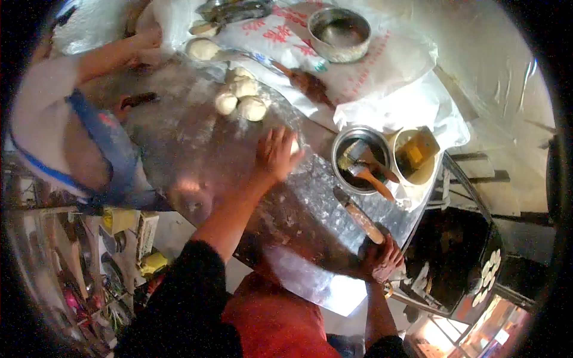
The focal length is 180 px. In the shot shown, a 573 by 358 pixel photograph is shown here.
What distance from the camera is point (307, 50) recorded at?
0.39m

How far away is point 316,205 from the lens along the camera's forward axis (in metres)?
0.48

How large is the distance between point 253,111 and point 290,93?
113 mm

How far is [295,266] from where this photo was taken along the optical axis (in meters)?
0.47

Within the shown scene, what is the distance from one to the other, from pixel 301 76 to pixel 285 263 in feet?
1.67

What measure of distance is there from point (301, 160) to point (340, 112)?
6.33 inches

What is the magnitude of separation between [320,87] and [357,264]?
0.50 meters

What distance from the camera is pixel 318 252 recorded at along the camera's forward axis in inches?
18.49

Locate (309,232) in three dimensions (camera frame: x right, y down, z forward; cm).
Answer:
(7.3, 13.6, 47.4)

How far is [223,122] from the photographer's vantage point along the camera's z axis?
1.620 feet

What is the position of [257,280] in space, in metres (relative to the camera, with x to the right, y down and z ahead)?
(-0.071, 0.285, 0.474)

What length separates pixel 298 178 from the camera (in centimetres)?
47.8

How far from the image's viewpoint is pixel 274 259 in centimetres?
47.4

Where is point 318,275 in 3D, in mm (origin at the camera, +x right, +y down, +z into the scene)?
(105, 267, 466)

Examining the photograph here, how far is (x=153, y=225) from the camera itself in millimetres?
1092

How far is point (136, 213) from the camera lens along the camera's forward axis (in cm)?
93.7
